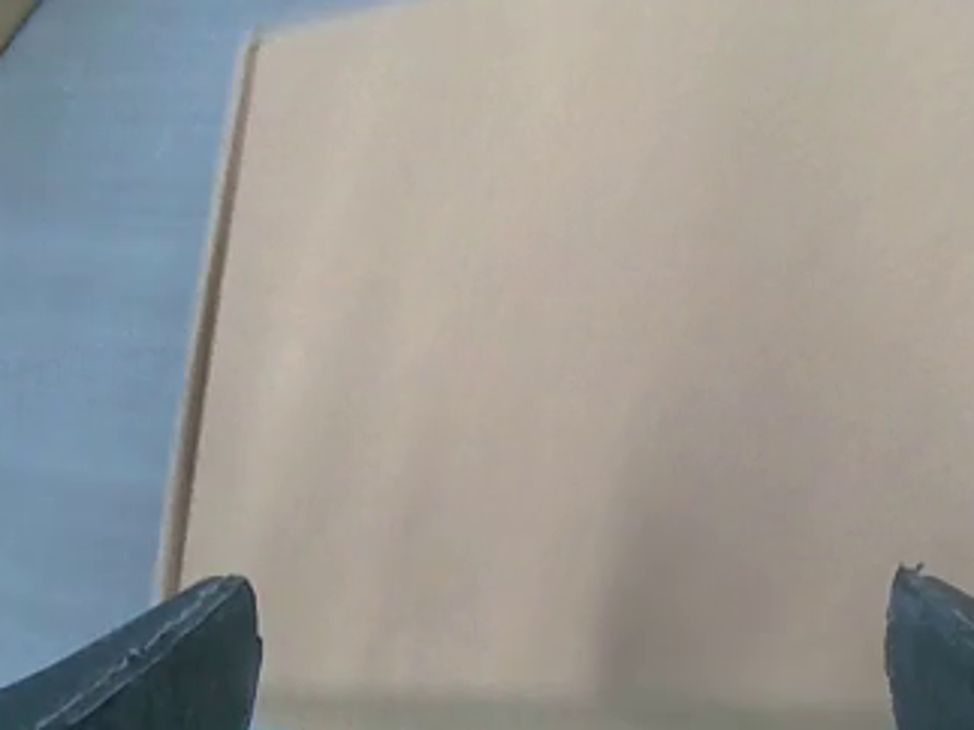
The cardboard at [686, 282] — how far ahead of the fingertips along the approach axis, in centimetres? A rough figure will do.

11

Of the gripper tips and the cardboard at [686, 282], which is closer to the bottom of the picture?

The gripper tips.

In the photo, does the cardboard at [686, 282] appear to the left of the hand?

No.

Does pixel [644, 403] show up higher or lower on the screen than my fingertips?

Higher.

